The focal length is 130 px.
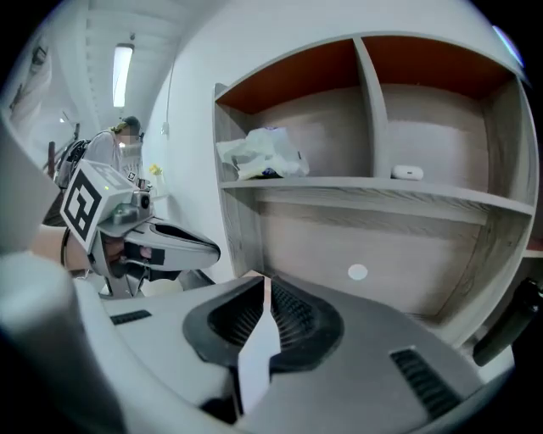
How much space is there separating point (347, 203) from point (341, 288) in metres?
0.242

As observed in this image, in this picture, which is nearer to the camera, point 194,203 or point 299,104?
point 299,104

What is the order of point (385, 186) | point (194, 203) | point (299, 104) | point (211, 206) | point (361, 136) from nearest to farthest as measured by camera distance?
1. point (385, 186)
2. point (361, 136)
3. point (299, 104)
4. point (211, 206)
5. point (194, 203)

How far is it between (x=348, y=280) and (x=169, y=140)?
1448mm

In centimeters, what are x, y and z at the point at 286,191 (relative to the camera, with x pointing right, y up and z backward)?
(4.0, 6.1, -32.1)

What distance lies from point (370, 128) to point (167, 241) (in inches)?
12.79

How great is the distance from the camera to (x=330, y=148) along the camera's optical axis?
9.68 inches

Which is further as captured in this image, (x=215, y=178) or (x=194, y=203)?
(x=194, y=203)

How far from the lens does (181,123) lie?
2.121ft

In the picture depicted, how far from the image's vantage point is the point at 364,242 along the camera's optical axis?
24.8cm

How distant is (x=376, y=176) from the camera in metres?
0.139

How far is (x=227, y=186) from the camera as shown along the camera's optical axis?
0.276m

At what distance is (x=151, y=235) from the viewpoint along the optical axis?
10.3 centimetres

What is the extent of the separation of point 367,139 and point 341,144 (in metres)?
0.055

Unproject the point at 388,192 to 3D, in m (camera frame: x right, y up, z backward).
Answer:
(0.219, 0.042, -0.187)

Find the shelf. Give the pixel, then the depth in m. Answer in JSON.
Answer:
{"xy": [372, 191], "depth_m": 0.205}

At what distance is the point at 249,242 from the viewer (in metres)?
0.389

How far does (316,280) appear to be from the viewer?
0.347m
